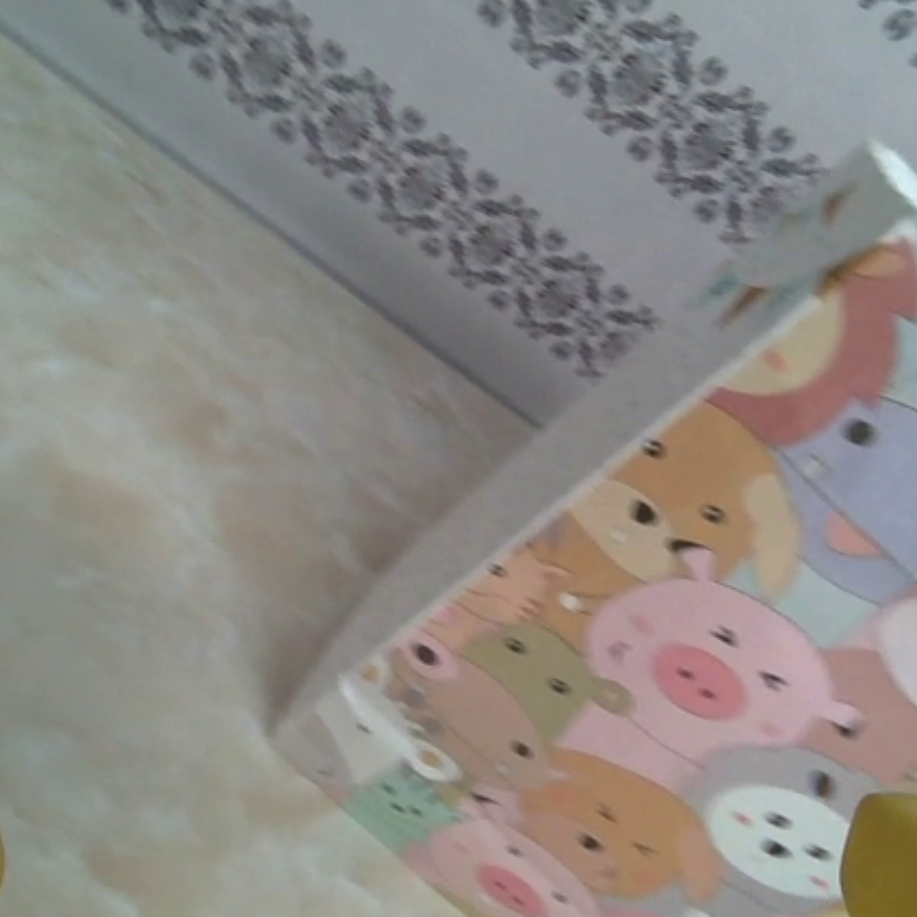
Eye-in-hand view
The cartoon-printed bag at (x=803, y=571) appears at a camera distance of 20.5cm.
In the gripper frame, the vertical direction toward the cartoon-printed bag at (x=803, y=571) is down.
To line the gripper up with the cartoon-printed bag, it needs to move 9.2cm to the right.
